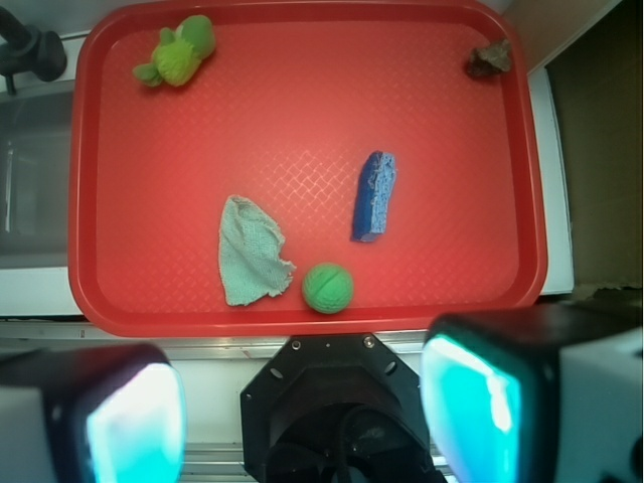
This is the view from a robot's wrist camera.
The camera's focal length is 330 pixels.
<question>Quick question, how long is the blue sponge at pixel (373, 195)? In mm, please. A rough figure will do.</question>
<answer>73 mm</answer>
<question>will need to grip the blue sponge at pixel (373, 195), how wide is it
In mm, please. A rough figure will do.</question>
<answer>27 mm</answer>
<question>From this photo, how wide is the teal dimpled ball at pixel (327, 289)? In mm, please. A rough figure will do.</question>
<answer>40 mm</answer>
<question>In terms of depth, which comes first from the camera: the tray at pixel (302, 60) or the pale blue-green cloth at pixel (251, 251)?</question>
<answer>The pale blue-green cloth</answer>
